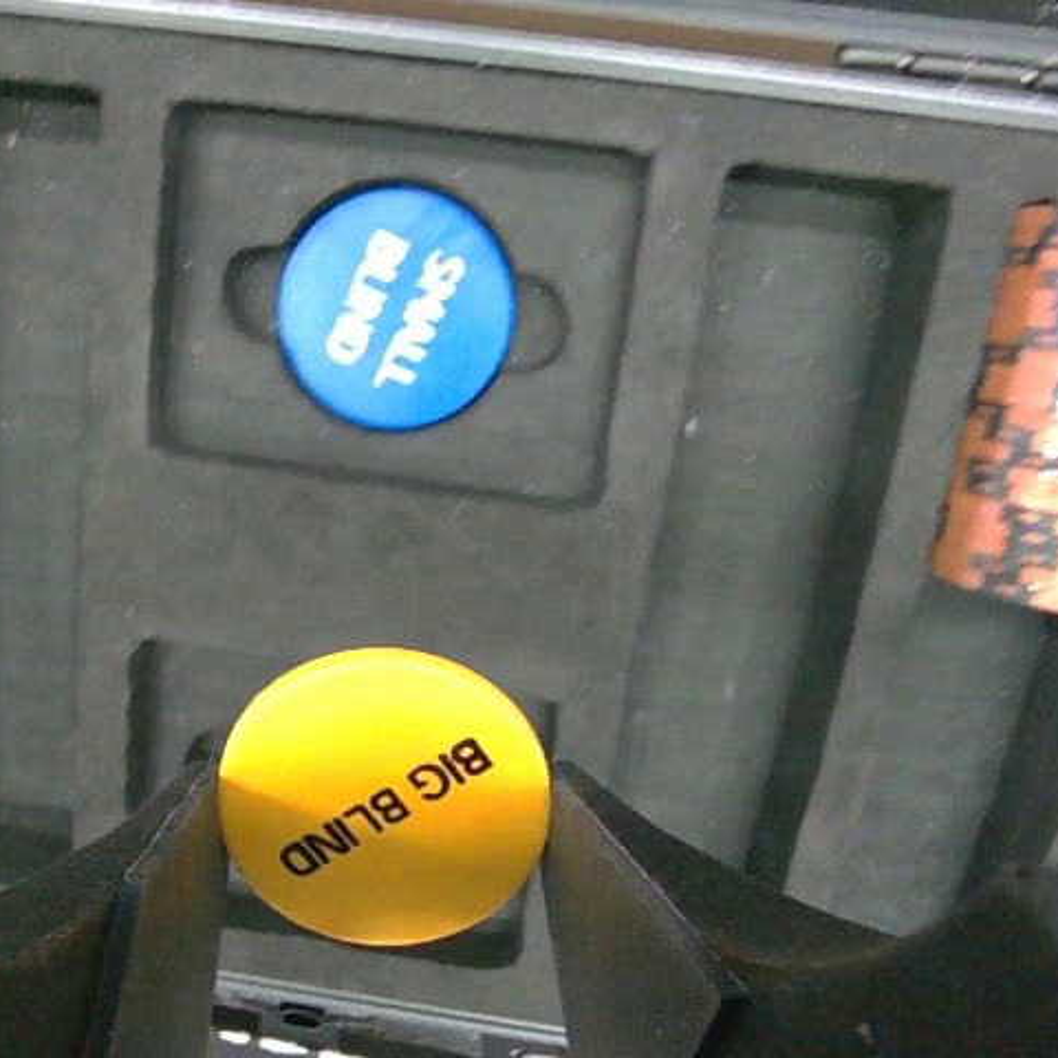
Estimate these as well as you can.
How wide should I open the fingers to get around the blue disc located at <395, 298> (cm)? 4.9 centimeters
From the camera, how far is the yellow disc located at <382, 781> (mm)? 133 millimeters
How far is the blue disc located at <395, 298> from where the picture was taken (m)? 0.198 meters
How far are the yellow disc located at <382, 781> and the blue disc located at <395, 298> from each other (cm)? 10.6 centimeters
